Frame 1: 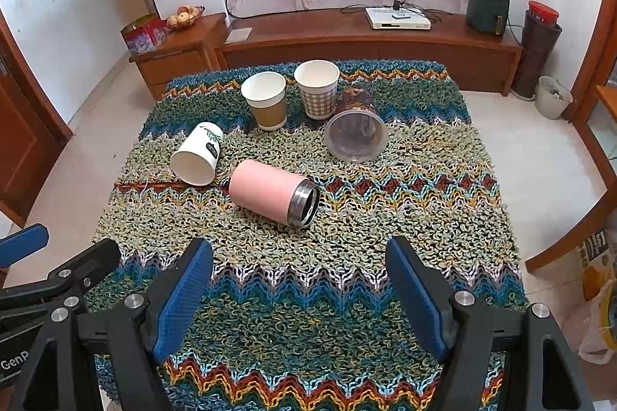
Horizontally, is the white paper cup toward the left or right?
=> left
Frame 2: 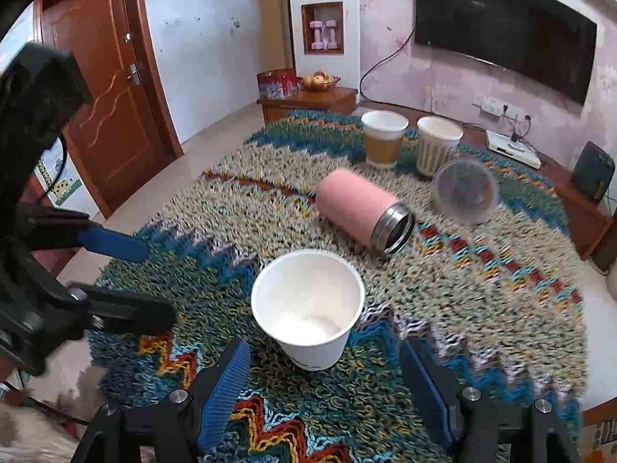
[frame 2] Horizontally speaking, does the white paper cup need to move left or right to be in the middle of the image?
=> left
